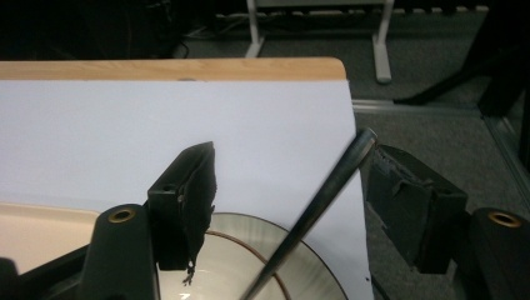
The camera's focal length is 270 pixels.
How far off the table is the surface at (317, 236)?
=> Its height is 0.0 cm.
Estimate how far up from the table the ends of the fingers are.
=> The tips are 12.8 cm up.
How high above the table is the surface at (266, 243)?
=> Its height is 2.9 cm.
